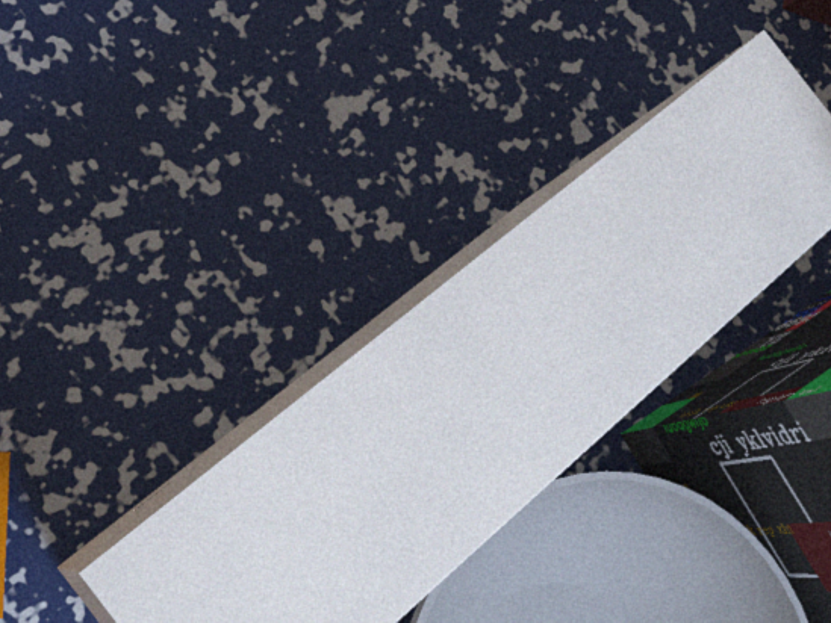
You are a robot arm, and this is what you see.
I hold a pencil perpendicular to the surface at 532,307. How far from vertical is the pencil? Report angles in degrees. 0
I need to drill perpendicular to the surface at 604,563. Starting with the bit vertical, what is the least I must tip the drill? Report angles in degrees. 42
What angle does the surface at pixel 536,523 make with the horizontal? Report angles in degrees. 53
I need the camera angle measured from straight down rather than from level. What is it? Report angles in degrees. 21
